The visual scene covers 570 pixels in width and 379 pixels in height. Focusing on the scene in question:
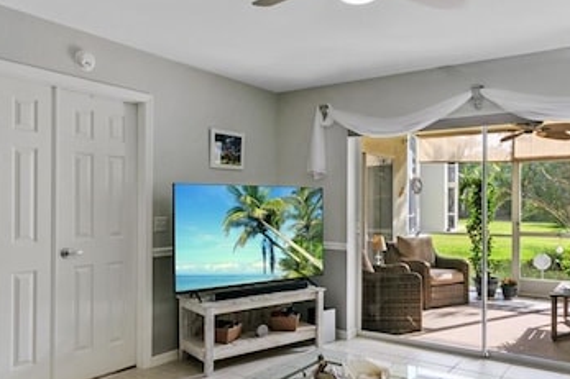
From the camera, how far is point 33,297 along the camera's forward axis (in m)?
3.11

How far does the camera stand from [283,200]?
13.6ft

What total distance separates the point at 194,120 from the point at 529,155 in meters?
3.30

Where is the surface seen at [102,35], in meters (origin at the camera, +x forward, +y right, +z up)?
(3.43, -1.26, 1.06)

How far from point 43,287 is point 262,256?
5.40ft

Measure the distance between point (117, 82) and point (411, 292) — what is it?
10.3 feet

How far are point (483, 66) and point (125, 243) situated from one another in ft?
10.5

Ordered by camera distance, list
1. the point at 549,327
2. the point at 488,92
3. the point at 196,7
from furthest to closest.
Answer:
the point at 549,327 → the point at 488,92 → the point at 196,7

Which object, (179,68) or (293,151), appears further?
(293,151)

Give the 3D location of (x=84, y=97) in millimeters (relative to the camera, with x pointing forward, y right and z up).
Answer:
(3446, -1404, 635)

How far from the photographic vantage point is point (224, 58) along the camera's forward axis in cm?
383

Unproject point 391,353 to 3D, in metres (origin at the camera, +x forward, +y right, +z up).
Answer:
(3.84, 0.94, -1.44)

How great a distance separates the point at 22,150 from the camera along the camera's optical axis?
311cm

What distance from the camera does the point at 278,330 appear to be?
3987 mm

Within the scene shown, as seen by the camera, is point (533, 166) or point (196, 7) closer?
point (196, 7)

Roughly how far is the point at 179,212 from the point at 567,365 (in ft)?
10.6

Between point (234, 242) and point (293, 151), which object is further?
point (293, 151)

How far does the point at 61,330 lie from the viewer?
10.6 ft

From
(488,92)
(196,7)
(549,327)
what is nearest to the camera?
(196,7)

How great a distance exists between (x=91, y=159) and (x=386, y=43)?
230 cm

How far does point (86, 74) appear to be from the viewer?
338cm

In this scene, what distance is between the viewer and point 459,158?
455 cm

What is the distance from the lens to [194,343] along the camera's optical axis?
362cm
